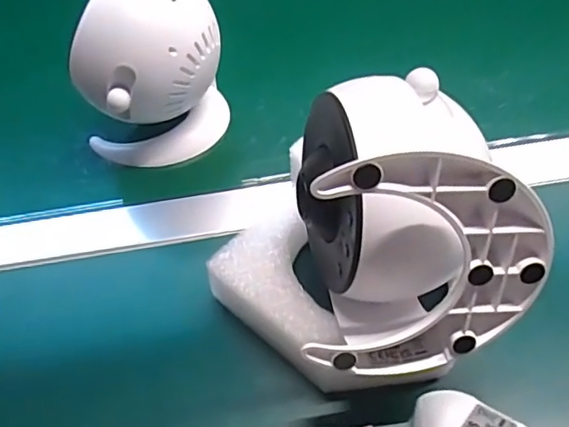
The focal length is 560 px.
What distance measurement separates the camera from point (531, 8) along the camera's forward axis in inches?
56.22

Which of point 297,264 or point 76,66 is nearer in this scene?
point 297,264

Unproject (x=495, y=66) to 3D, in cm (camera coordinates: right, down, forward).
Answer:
(57.0, -39.6, 153.9)

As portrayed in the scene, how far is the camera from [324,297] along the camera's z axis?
12.37 inches

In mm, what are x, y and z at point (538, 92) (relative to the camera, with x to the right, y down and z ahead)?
(671, -321, 1512)

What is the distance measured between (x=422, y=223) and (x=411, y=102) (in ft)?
0.195

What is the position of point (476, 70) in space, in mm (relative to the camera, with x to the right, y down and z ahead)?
(528, -392, 1563)

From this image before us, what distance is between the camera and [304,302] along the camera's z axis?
31.3cm

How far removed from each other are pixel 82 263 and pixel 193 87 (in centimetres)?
14.9

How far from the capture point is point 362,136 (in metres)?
0.255

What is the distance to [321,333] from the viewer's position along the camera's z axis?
29.9 cm

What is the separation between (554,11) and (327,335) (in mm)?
1401

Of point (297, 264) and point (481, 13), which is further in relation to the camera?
point (481, 13)

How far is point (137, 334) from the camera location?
1.175 feet

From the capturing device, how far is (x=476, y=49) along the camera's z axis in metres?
1.533

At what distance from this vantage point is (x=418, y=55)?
1546 millimetres

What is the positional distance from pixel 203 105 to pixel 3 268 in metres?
0.202

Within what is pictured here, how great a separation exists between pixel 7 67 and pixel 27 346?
2.890 feet

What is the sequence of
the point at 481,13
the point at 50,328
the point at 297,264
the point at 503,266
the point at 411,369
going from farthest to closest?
1. the point at 481,13
2. the point at 50,328
3. the point at 297,264
4. the point at 411,369
5. the point at 503,266

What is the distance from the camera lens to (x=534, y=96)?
4.990 feet

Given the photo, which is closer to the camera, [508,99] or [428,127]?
[428,127]

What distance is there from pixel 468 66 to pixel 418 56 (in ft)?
0.468

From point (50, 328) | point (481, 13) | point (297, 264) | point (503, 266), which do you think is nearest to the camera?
point (503, 266)
